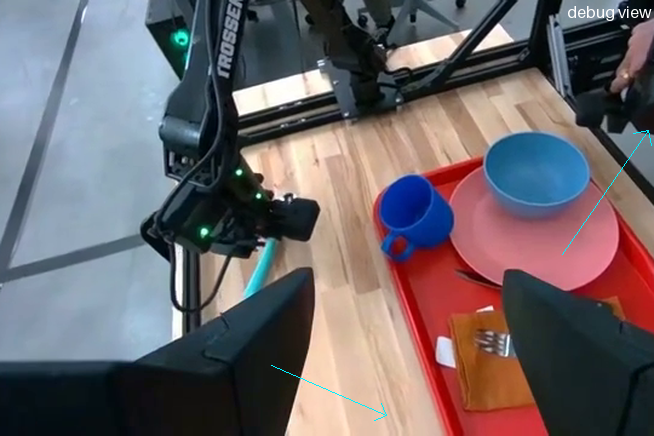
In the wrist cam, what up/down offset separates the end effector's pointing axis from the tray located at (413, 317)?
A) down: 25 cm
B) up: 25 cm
A) down: 25 cm
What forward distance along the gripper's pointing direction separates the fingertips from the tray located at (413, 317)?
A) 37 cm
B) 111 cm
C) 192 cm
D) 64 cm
A) 37 cm
